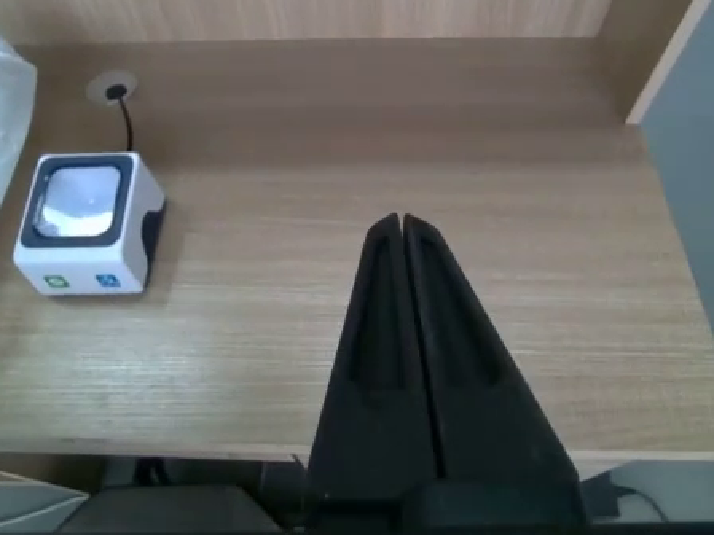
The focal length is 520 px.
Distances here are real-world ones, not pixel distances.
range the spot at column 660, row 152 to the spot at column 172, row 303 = 152 centimeters.
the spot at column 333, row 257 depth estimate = 48 centimeters.
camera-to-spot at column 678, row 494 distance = 106 centimeters.
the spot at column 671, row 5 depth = 45 centimeters.
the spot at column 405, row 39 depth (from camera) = 63 centimeters.
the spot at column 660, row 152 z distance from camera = 151 centimeters.
